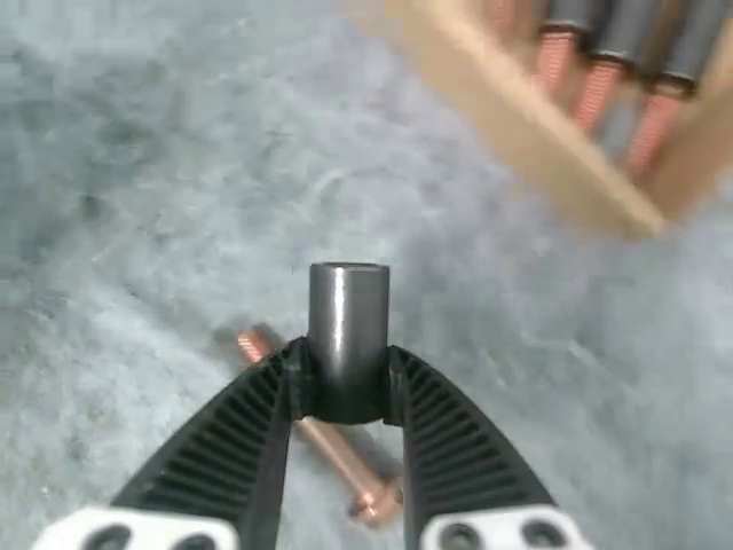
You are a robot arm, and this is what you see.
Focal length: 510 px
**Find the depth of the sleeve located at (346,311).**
4.7 in.

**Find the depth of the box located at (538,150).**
5.8 in.

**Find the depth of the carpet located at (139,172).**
6.3 in.

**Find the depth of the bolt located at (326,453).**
6.4 in.

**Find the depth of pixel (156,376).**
6.4 in.

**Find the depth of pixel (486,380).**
6.9 in.

